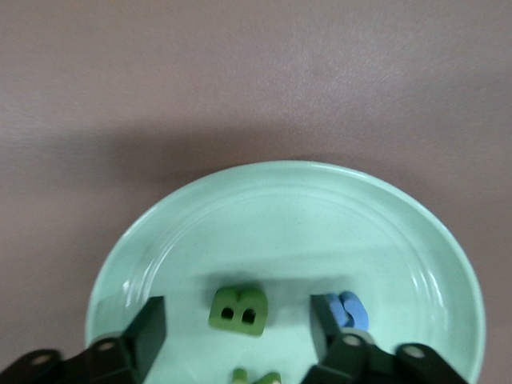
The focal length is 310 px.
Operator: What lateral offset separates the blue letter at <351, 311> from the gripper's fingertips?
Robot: From here, 0.062 meters to the right.
